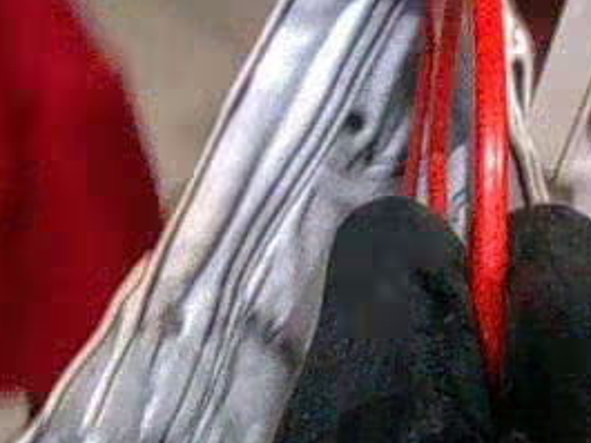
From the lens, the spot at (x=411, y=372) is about 2.6in away.
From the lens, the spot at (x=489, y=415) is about 2.7in away.
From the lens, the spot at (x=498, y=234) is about 3.4in away.
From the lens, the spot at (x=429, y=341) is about 2.7in away.
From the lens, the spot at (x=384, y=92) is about 8.1in away.
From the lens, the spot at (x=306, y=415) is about 2.6in away.
